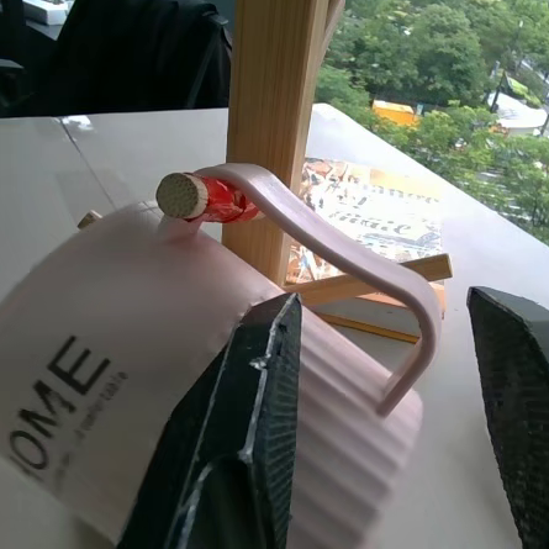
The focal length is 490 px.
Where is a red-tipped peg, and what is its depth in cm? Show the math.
Position in the image: (204, 196)
Edge pixels: (203, 221), (213, 179)
Size in the image = sqrt((213 - 203)^2 + (221 - 179)^2) = 43 px
Physical size: about 1.2 cm
Depth = focal length * physical size / size in the image = 490 * 1.2 / 43 = 13.7 cm
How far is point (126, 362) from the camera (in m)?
0.11
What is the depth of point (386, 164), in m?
0.63
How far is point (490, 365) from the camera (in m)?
0.09
